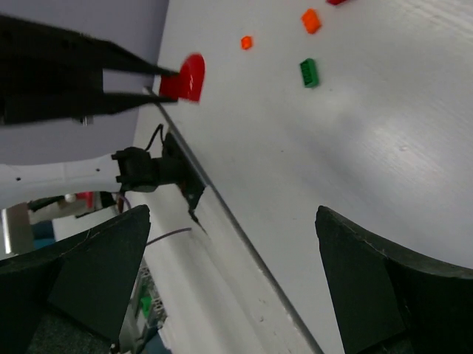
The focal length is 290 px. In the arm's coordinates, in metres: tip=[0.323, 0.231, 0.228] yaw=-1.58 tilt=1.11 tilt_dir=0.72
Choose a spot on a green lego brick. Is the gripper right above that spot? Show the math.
Green lego brick: at (309, 73)
Where the gripper would land: (418, 176)
Error right in the picture ≈ -0.127 m
Error up in the picture ≈ 0.113 m
Picture right, in the arm's axes = (cos(yaw), sin(yaw)) = (cos(-1.58), sin(-1.58)) = (-0.009, -1.000)
Picture up, in the arm's axes = (-sin(yaw), cos(yaw)) = (1.000, -0.009)
Move = error right · picture right + error up · picture up = -0.127 · (-0.009, -1.000) + 0.113 · (1.000, -0.009) = (0.114, 0.126) m
Target = tip + move = (0.323, 0.231) + (0.114, 0.126) = (0.437, 0.357) m
Distance to move = √(0.114² + 0.126²) = 0.170 m
Lined up (within 0.02 m)? 0.170 ≥ 0.02, so no
